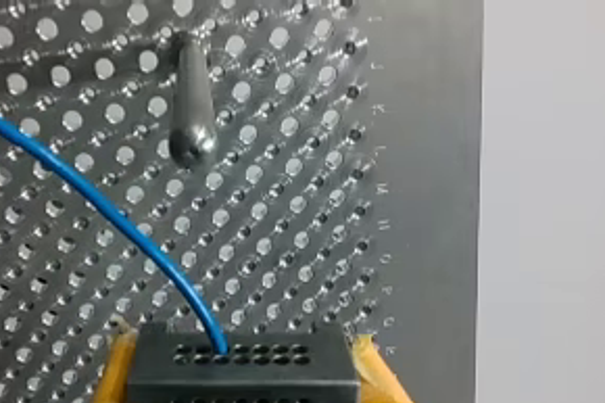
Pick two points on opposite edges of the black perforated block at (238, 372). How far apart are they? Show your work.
Physical size ~ 4.0 cm
Opposite edges: (128, 372), (355, 372)
Size in the image = 355 - 128 = 227 px
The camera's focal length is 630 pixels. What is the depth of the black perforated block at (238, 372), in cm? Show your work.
Distance from the camera = focal length * physical size / size in the image = 630 * 4.0 / 227 = 11.1 cm
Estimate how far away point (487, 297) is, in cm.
112.3
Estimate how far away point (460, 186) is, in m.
0.320
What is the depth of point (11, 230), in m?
0.315
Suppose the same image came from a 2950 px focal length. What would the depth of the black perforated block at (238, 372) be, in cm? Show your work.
Distance from the camera = focal length * physical size / size in the image = 2950 * 4.0 / 227 = 52.0 cm
